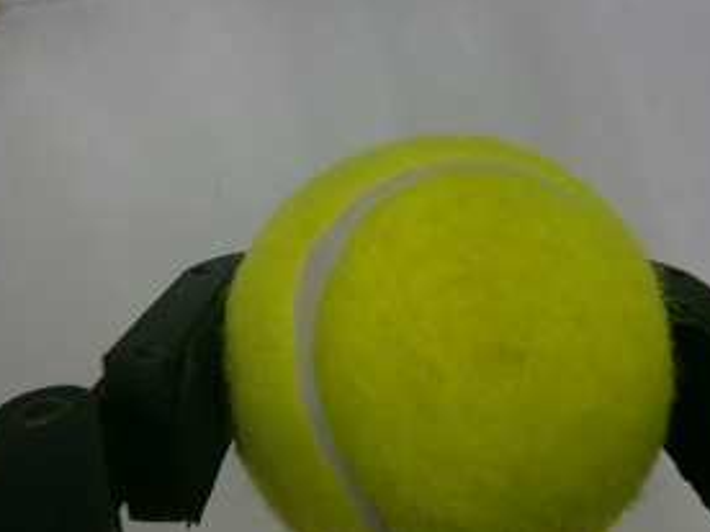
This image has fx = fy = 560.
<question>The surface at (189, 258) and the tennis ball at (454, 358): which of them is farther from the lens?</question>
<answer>The surface at (189, 258).</answer>
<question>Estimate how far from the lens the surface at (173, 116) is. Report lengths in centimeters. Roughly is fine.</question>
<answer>19 centimetres.</answer>
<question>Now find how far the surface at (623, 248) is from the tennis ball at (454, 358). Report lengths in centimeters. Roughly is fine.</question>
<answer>3 centimetres.</answer>
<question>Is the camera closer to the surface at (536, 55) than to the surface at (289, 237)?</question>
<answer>Nope.</answer>
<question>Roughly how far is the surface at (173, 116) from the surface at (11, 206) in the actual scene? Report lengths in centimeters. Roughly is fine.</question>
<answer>6 centimetres.</answer>
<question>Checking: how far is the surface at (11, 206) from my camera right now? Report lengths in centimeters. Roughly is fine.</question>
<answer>18 centimetres.</answer>
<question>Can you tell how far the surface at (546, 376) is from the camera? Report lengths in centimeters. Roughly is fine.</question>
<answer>6 centimetres.</answer>
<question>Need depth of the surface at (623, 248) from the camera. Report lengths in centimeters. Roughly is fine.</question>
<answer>7 centimetres.</answer>
